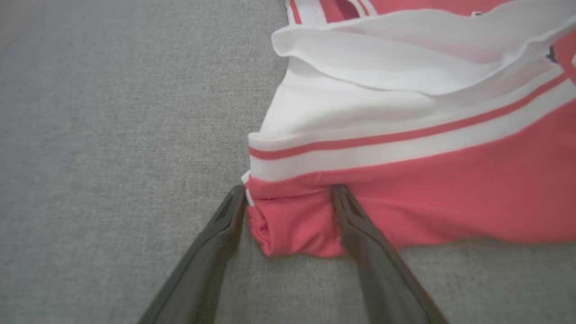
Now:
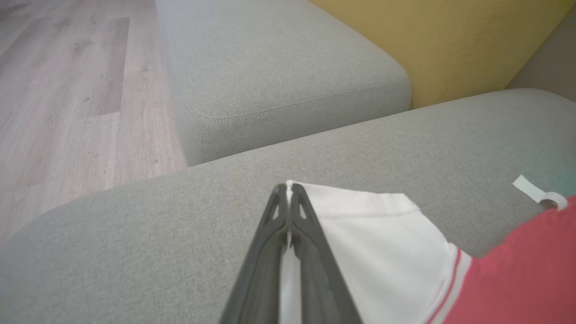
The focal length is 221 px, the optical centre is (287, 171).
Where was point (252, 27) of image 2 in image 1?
out of view
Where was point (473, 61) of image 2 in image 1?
out of view
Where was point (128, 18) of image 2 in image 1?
out of view
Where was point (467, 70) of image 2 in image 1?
out of view
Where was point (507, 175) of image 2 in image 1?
out of view
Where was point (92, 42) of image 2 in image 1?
out of view
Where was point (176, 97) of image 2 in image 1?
out of view
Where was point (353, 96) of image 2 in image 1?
out of view
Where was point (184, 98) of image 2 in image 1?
out of view
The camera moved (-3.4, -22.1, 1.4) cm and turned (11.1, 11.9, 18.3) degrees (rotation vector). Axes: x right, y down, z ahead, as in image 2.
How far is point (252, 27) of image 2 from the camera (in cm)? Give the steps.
Match in image 1: out of view, so can't triangulate
Estimated depth ~ 56.6 cm
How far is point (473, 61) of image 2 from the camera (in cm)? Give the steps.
Match in image 1: out of view, so can't triangulate
Estimated depth ~ 48.1 cm
